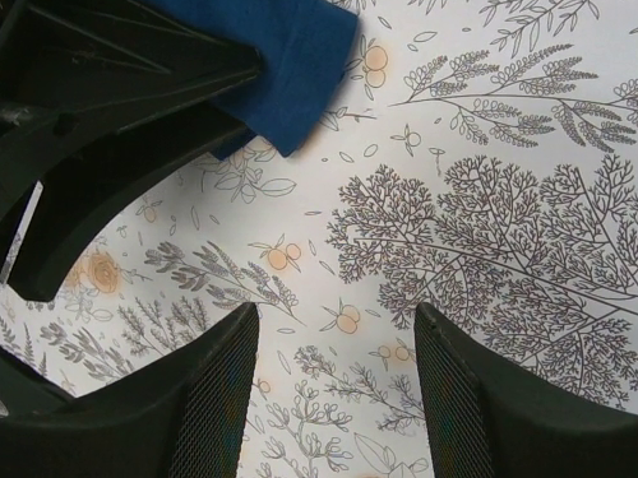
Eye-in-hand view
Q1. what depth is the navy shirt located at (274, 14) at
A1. The navy shirt located at (274, 14) sits about 0.197 m away.

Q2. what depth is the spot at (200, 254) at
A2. The spot at (200, 254) sits about 0.280 m away.

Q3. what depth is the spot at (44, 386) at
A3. The spot at (44, 386) sits about 0.398 m away.

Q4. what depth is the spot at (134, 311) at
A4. The spot at (134, 311) sits about 0.320 m away.

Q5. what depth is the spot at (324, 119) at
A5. The spot at (324, 119) sits about 0.224 m away.

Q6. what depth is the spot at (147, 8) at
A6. The spot at (147, 8) sits about 0.187 m away.

